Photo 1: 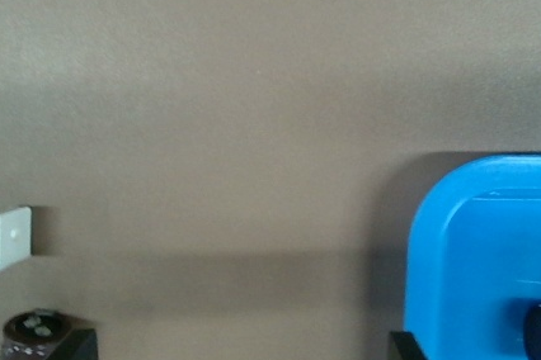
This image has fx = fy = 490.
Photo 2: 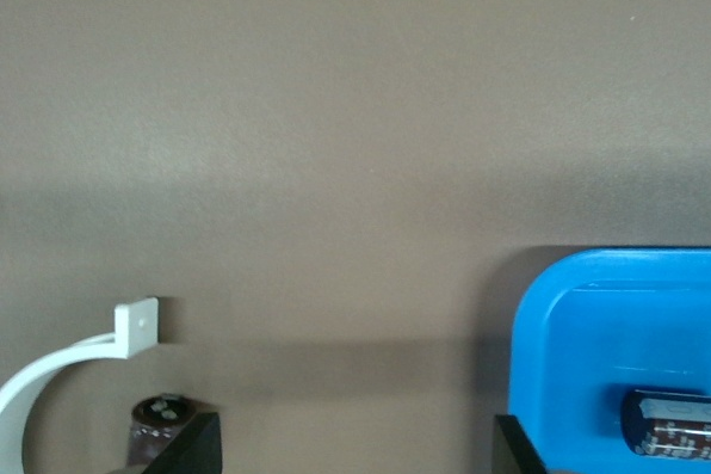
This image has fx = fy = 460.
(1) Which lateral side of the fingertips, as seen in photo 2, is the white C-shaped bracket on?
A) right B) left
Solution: B) left
